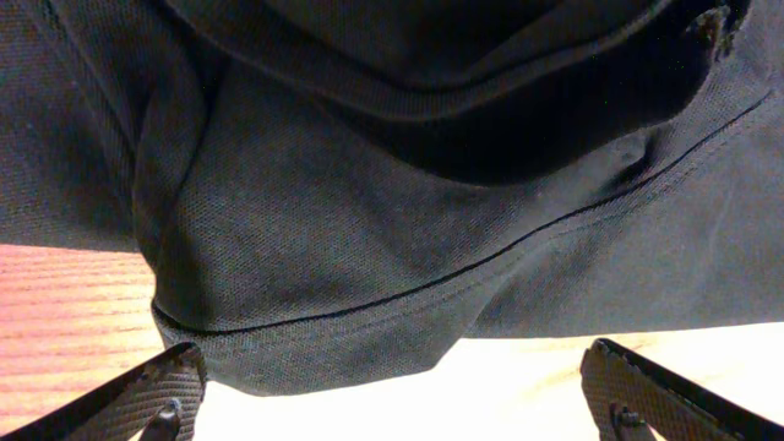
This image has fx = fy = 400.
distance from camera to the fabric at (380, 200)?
About 129 mm.
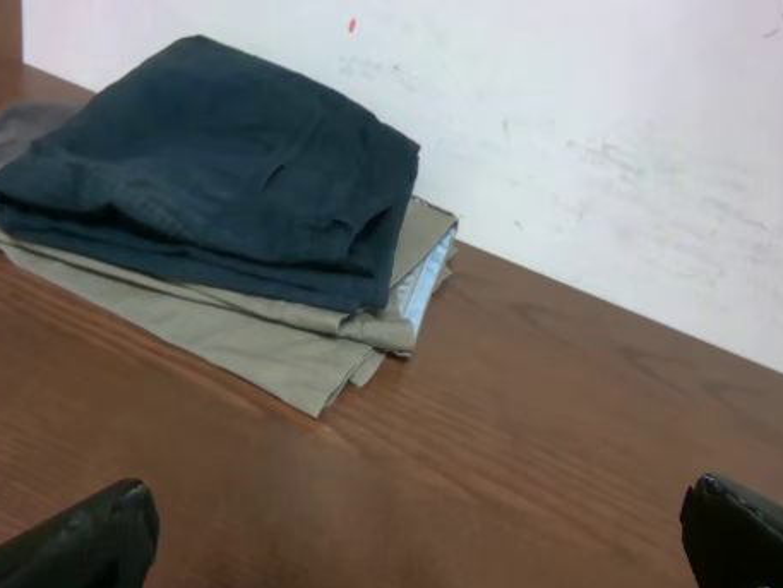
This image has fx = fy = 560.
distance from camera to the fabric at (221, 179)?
About 418 mm.
